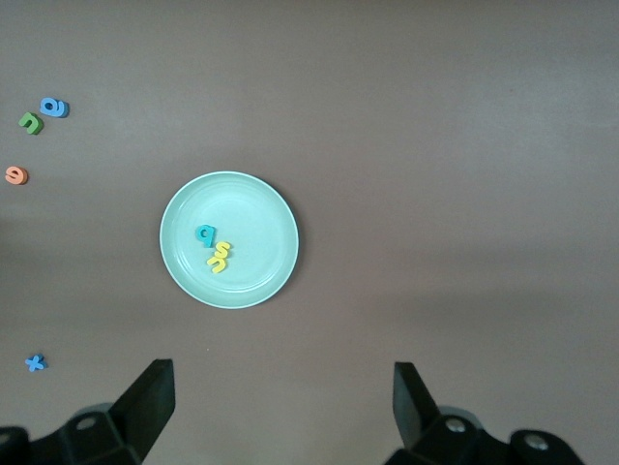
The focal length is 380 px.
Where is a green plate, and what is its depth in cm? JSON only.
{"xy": [229, 239], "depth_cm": 55.2}
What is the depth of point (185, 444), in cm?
61.9
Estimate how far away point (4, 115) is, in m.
0.535
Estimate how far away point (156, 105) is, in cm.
52.8
